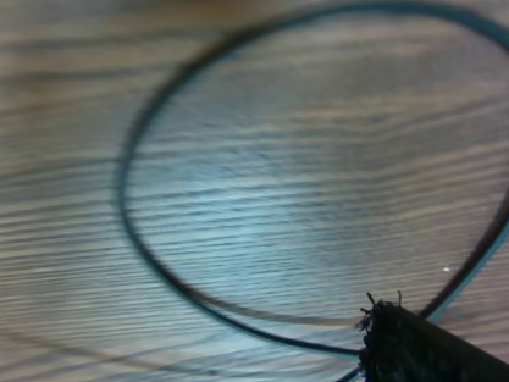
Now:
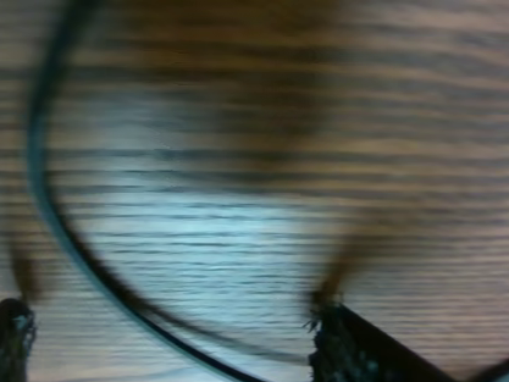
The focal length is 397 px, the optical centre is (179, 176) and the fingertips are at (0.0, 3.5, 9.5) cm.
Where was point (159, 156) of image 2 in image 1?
[188, 195]
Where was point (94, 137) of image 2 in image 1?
[152, 188]
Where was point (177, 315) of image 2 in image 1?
[208, 294]
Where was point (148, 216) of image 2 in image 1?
[185, 230]
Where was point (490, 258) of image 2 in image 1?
[392, 235]
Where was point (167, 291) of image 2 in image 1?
[200, 277]
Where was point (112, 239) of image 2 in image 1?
[165, 247]
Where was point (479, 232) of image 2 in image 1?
[380, 220]
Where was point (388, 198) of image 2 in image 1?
[323, 204]
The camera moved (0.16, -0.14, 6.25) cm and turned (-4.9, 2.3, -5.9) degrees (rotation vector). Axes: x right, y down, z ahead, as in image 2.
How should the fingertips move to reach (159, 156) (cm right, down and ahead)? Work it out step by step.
Same point in image 1: (188, 195)
Lens distortion: small
Corrected for the turn = (188, 195) rotated by (4.9, -2.3, 5.9) degrees = (172, 161)
Disparity in x = 172 - 159 = 13 px
Pixels from centre = 172 - 179 = -7 px
Depth = (focal length * move right - pixels from centre * move ahead) / disparity = (397 * 0.16 - (-7) * 6.25) / 13 = (63.52 - (-43.75)) / 13 = 107.27 / 13 = 8.3 cm
Right of the camera = (x - centre x) * depth / focal length = (159 - 179) * 8.3 / 397 = -0.4 cm
Down from the camera = (y - centre y) * depth / focal length = (156 - 176) * 8.3 / 397 = -0.4 cm
From the fingertips = (right, down, depth) - fingertips = (-0.4, -0.4, 8.3) - (0.0, 3.5, 9.5) = (-0.4, -3.9, -1.2) cm
Between the fingers? no
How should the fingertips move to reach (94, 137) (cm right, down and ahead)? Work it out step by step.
Same point in image 1: (152, 188)
Lens distortion: small
Corrected for the turn = (152, 188) rotated by (4.9, -2.3, 5.9) degrees = (137, 150)
Disparity in x = 137 - 94 = 43 px
Pixels from centre = 137 - 179 = -42 px
Depth = (focal length * move right - pixels from centre * move ahead) / disparity = (397 * 0.16 - (-42) * 6.25) / 43 = (63.52 - (-262.5)) / 43 = 326.02 / 43 = 7.6 cm
Right of the camera = (x - centre x) * depth / focal length = (94 - 179) * 7.6 / 397 = -1.6 cm
Down from the camera = (y - centre y) * depth / focal length = (137 - 176) * 7.6 / 397 = -0.7 cm
From the fingertips = (right, down, depth) - fingertips = (-1.6, -0.7, 7.6) - (0.0, 3.5, 9.5) = (-1.6, -4.2, -1.9) cm
Between the fingers? no
